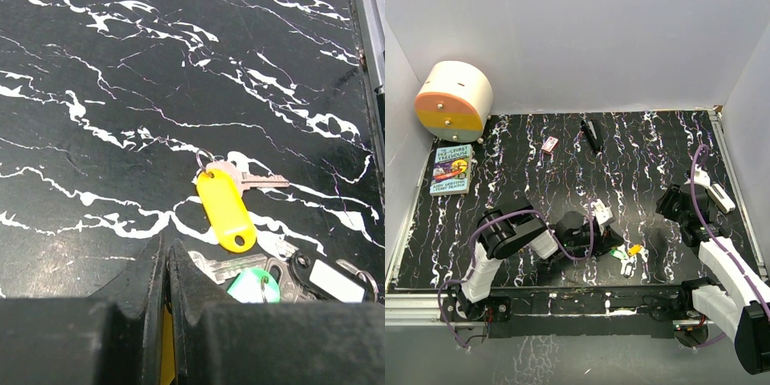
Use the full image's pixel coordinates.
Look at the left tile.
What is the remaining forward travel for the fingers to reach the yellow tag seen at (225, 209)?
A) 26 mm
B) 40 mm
A) 26 mm
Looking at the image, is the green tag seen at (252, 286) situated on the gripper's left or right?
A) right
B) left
A) right
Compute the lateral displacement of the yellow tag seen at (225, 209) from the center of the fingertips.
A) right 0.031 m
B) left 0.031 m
A) right 0.031 m
